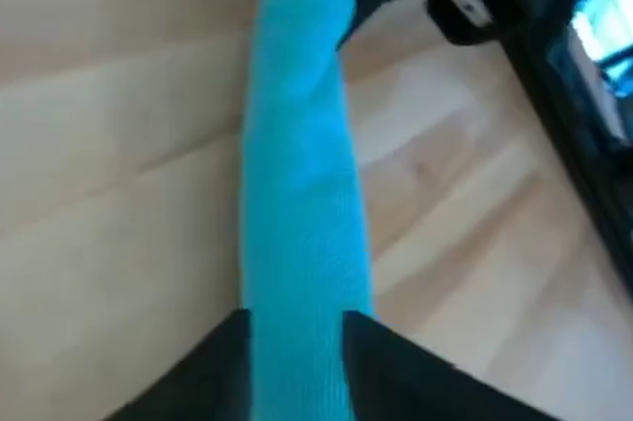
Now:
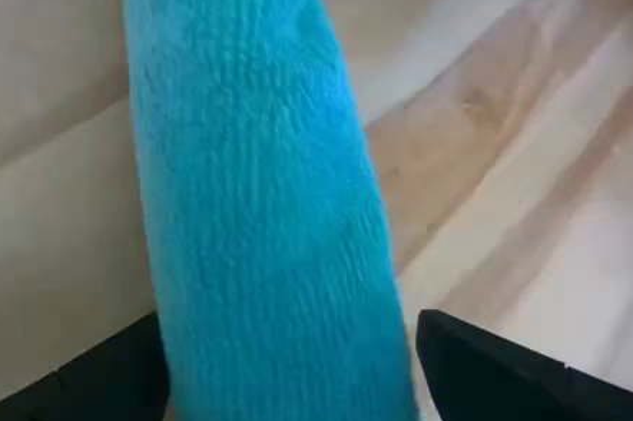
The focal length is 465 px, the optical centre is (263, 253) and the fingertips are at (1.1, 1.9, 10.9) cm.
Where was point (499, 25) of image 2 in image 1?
[438, 125]
